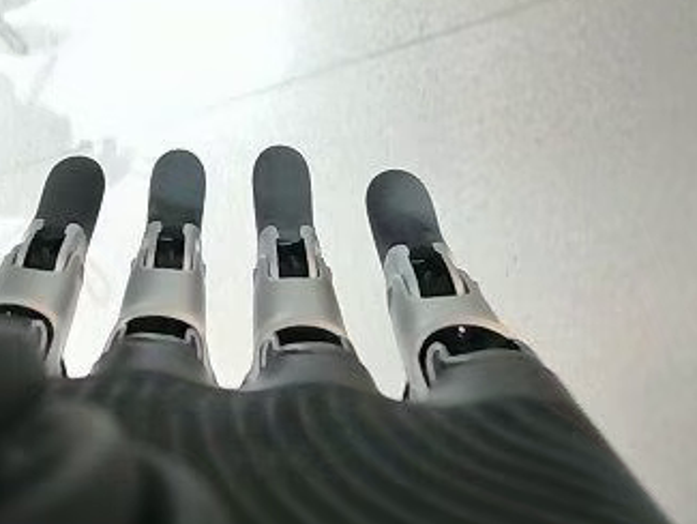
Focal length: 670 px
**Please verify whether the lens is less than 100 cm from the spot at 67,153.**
yep

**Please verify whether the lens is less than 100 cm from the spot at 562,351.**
yep

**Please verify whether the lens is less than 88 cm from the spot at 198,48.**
yep

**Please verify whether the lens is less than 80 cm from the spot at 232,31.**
yep

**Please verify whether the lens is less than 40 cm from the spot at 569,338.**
nope

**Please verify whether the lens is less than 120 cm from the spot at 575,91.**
yep

